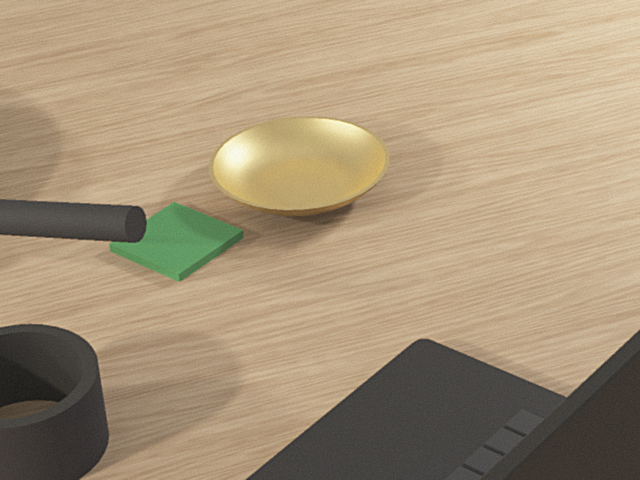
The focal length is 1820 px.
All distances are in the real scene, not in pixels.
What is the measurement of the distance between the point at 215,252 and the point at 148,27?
0.332 m

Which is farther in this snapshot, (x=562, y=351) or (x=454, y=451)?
(x=562, y=351)

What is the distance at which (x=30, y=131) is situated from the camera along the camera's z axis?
1.284m

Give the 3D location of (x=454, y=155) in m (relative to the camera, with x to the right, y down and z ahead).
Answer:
(0.090, -0.057, 1.224)

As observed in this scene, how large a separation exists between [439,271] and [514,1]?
0.373 metres

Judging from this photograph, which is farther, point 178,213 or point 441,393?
point 178,213

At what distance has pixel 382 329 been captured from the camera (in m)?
1.064

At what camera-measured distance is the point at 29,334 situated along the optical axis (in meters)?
1.000

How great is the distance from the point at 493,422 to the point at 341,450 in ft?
0.272

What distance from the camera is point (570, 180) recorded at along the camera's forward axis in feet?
3.902

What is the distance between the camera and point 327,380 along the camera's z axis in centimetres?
102.6

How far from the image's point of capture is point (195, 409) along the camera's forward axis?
1.011 m

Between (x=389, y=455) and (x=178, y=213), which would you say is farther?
(x=178, y=213)

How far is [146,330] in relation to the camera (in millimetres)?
1076

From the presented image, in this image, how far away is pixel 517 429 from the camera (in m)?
0.961

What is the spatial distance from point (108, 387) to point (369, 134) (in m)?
0.281

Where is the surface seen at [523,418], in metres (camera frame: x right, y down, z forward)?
(0.108, 0.095, 0.968)
